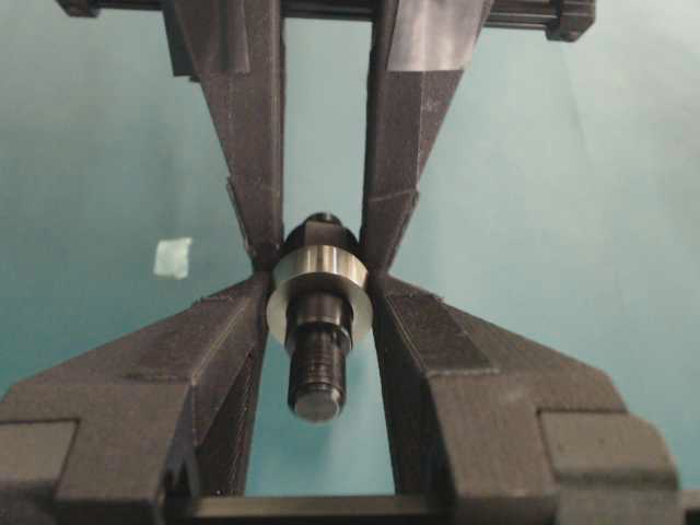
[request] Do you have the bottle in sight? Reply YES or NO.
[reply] NO
[request] Estimate, in the real 3D scene, the distance from the surface at 451,84 to the surface at 610,316. (Unit: metres)
[reply] 0.20
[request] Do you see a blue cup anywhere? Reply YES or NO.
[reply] NO
[request] dist the surface at 112,483 to the washer @ 319,287? (Unit: metres)
[reply] 0.08
